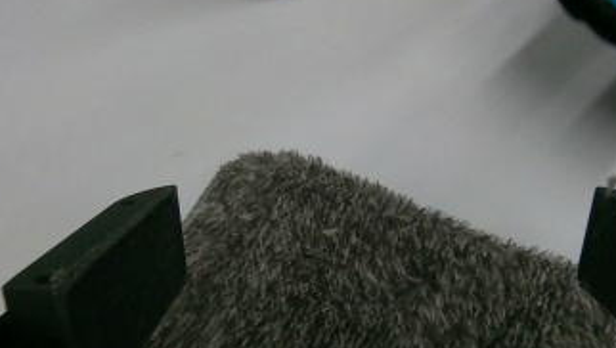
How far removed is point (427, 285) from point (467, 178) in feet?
0.22

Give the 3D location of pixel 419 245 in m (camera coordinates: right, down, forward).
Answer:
(0.035, 0.022, 0.127)

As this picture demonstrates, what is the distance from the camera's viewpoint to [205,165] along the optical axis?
0.638 ft

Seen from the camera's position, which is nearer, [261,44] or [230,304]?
[230,304]

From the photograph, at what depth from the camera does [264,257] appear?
0.440 ft

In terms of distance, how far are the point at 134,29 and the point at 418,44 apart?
17.4 centimetres

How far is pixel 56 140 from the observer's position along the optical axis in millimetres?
216

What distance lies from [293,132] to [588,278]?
0.14 metres

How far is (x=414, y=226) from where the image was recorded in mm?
130

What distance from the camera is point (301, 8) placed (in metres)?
0.26

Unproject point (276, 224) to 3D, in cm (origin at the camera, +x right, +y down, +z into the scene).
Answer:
(-1.0, 1.7, 14.1)

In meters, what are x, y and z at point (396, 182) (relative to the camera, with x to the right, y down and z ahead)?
(0.039, 0.004, 0.177)

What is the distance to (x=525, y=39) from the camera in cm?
22.6

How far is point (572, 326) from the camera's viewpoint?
0.11 m

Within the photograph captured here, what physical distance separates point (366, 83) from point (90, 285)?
17.7cm

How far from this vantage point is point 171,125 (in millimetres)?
213

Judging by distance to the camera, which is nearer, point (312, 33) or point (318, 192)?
point (318, 192)

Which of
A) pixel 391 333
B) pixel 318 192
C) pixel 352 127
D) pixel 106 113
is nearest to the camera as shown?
pixel 391 333

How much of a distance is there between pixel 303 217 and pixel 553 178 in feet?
0.36

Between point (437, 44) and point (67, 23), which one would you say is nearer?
point (437, 44)

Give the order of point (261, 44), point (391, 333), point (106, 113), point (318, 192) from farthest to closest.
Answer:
point (261, 44) → point (106, 113) → point (318, 192) → point (391, 333)

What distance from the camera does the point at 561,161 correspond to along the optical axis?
174mm

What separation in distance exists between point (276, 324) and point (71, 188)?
0.417 ft
